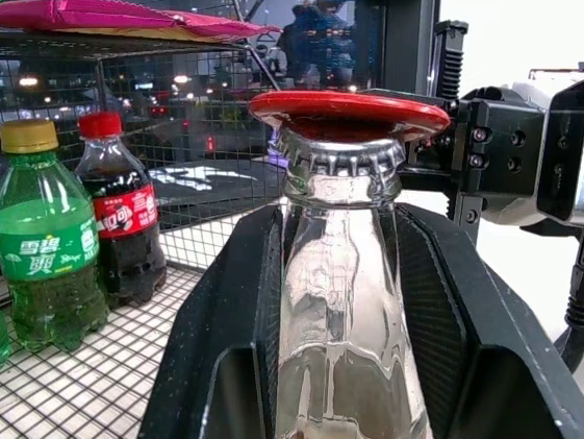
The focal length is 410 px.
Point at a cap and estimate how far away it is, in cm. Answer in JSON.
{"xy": [26, 136], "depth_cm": 25.2}
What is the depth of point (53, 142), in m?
0.268
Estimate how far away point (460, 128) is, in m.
0.147
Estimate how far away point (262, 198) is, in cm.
58.6
